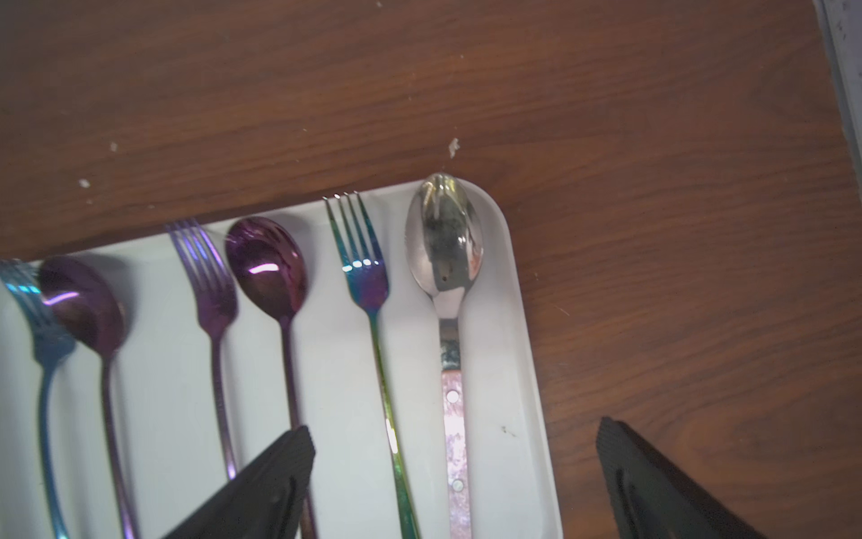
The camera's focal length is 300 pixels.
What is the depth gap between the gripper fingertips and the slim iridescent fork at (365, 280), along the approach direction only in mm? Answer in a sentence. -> The axial distance from the jaws to the slim iridescent fork at (365, 280) is 90 millimeters.
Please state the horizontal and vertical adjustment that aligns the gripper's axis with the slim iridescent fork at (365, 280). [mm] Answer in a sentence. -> The in-plane displacement between the gripper axis and the slim iridescent fork at (365, 280) amounts to 43 millimeters left and 6 millimeters up.
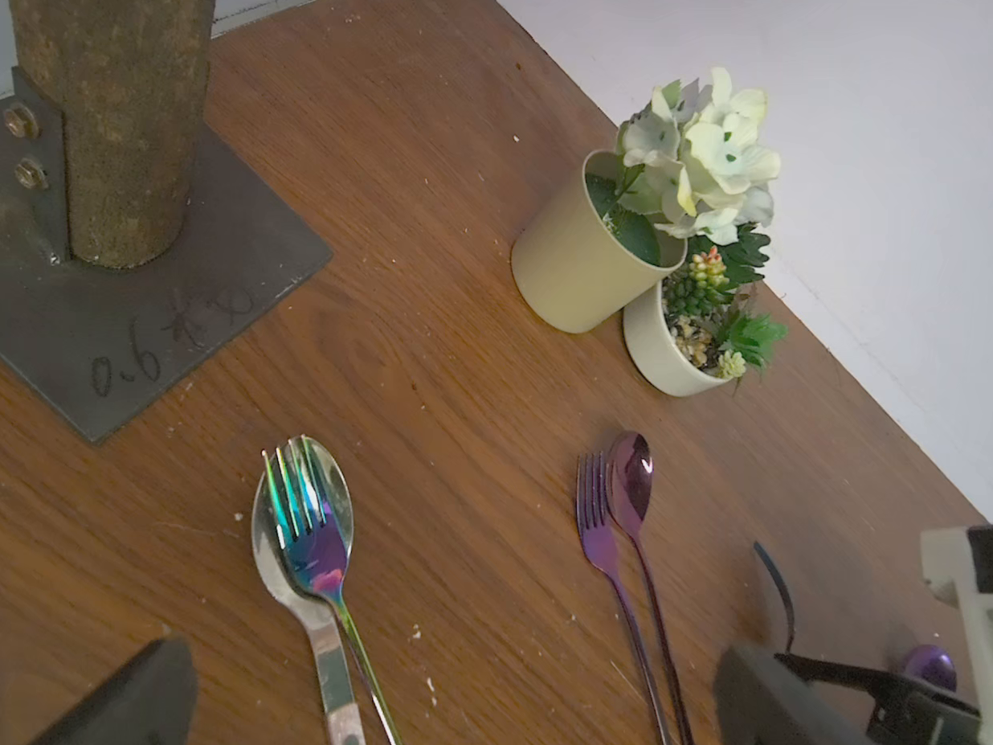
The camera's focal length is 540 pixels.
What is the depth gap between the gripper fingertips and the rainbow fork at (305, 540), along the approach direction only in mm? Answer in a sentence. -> The axial distance from the jaws to the rainbow fork at (305, 540) is 103 millimeters.
